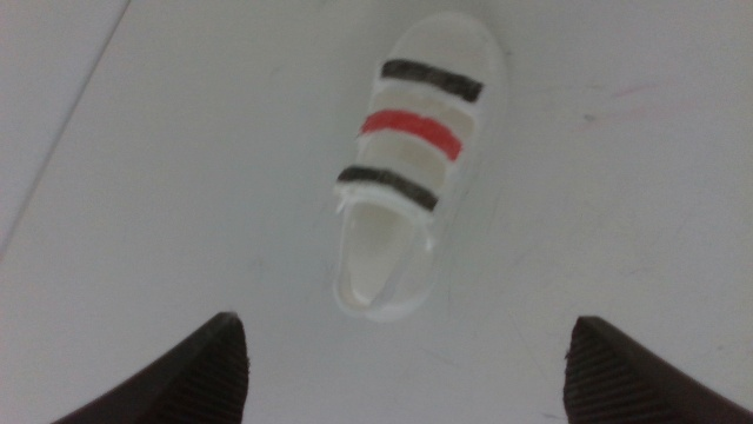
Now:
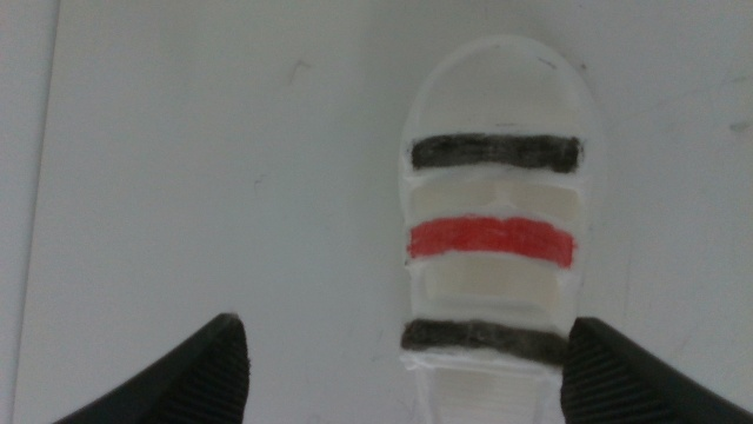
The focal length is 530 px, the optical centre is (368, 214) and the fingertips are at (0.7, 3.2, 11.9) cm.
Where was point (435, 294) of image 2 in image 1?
[368, 155]
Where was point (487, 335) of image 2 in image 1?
[390, 177]
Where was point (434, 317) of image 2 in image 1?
[364, 167]
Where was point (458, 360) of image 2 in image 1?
[369, 193]
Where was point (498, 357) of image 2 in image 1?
[393, 193]
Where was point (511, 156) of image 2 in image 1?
[441, 82]
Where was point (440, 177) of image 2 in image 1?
[396, 85]
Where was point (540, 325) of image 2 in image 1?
[424, 185]
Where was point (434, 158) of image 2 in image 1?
[396, 72]
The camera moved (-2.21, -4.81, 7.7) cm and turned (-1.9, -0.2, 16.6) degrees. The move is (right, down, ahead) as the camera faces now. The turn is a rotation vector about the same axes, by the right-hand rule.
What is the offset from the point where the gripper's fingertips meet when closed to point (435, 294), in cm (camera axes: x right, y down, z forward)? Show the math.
Same point in image 1: (368, 155)
Lens distortion: small
Without the rotation = (368, 155) rotated by (1.9, 0.2, -16.6) degrees = (350, 140)
Disparity in y = 140 - 294 = -154 px
Pixels from centre = 140 - 214 = -74 px
Depth = (focal length * move down - pixels from centre * move ahead) / disparity = (530 * (-4.81) - (-74) * 7.7) / (-154) = (-2549.3 - (-569.8)) / (-154) = -1979.5 / (-154) = 12.9 cm
Right of the camera = (x - centre x) * depth / focal length = (435 - 368) * 12.9 / 530 = 1.6 cm
Down from the camera = (y - centre y) * depth / focal length = (294 - 214) * 12.9 / 530 = 1.9 cm
From the fingertips = (right, down, depth) - fingertips = (1.6, 1.9, 12.9) - (0.7, 3.2, 11.9) = (0.9, -1.3, 1.0) cm
If I closed now, would that point be between the fingertips? maybe
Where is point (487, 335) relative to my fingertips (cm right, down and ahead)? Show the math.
Same point in image 1: (390, 177)
Lens distortion: small
Without the rotation = (390, 177) rotated by (1.9, 0.2, -16.6) degrees = (378, 154)
Disparity in y = 154 - 335 = -181 px
Pixels from centre = 154 - 214 = -60 px
Depth = (focal length * move down - pixels from centre * move ahead) / disparity = (530 * (-4.81) - (-60) * 7.7) / (-181) = (-2549.3 - (-462)) / (-181) = -2087.3 / (-181) = 11.5 cm
Right of the camera = (x - centre x) * depth / focal length = (487 - 368) * 11.5 / 530 = 2.6 cm
Down from the camera = (y - centre y) * depth / focal length = (335 - 214) * 11.5 / 530 = 2.6 cm
From the fingertips = (right, down, depth) - fingertips = (2.6, 2.6, 11.5) - (0.7, 3.2, 11.9) = (1.9, -0.6, -0.4) cm
If I closed now, would that point be between the fingertips? yes
